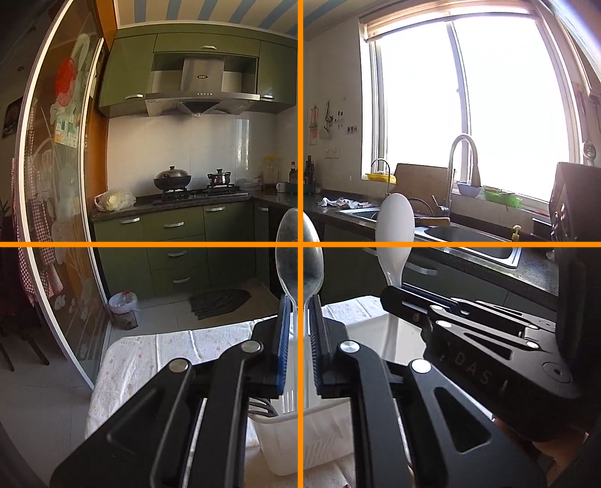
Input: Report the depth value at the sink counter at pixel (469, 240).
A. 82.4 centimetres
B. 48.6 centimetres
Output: A. 82.4 centimetres
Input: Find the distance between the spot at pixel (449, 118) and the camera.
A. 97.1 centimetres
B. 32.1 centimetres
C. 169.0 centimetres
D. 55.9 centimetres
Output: A. 97.1 centimetres
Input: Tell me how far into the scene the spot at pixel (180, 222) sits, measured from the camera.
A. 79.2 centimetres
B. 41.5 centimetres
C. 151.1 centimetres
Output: C. 151.1 centimetres
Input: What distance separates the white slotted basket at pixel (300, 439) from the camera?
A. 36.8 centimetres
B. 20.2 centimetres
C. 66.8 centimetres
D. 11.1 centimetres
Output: D. 11.1 centimetres
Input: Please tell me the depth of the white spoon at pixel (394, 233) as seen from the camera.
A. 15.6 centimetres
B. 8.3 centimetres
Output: A. 15.6 centimetres
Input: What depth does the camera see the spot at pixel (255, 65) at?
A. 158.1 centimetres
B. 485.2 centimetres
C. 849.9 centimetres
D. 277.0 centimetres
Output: A. 158.1 centimetres
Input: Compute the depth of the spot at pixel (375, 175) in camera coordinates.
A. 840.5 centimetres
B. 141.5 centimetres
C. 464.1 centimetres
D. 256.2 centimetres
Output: B. 141.5 centimetres
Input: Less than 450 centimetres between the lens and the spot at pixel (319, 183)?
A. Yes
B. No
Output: A. Yes
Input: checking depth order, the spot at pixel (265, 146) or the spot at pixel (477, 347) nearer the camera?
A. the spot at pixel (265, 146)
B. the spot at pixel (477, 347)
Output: B. the spot at pixel (477, 347)
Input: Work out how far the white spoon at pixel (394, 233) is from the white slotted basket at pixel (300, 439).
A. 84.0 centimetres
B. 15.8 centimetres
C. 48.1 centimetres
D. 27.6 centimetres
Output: B. 15.8 centimetres
